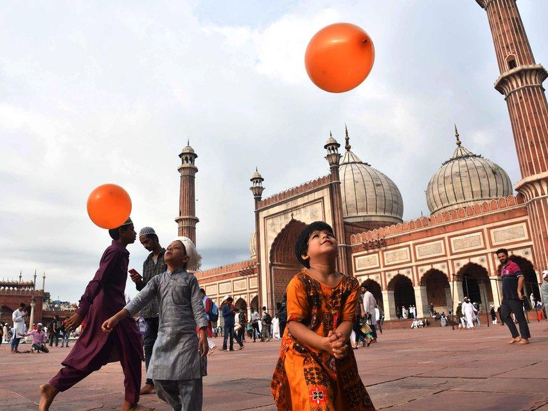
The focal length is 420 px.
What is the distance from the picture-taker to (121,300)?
3092 millimetres

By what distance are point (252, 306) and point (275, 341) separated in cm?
1407

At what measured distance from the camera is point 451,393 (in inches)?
105

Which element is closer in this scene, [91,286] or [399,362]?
[91,286]

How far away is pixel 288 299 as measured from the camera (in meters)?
1.65

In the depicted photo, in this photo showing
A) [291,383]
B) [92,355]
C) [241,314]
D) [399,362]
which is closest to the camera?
[291,383]

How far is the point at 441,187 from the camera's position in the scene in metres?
27.0

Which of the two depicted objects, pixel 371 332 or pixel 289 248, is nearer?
pixel 371 332

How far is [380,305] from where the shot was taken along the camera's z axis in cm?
2579

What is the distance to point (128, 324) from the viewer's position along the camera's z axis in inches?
117

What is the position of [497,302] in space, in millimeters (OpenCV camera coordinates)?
(9245, 4028, 17486)

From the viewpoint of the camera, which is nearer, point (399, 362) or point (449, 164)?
point (399, 362)

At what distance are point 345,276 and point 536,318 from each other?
56.4 feet

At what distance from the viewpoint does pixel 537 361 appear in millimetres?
3925

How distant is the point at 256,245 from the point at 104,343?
2460cm

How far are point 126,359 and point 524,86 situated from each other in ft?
61.8

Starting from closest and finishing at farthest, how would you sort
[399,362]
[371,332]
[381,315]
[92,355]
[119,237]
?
1. [92,355]
2. [119,237]
3. [399,362]
4. [371,332]
5. [381,315]

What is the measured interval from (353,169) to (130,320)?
92.9 ft

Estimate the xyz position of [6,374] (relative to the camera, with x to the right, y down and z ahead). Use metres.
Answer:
(-3.27, 2.07, 5.14)

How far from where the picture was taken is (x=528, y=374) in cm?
317

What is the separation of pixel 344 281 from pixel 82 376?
75.9 inches

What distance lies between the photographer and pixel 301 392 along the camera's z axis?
1540 mm

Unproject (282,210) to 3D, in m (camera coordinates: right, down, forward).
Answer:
(0.52, 0.31, 26.32)
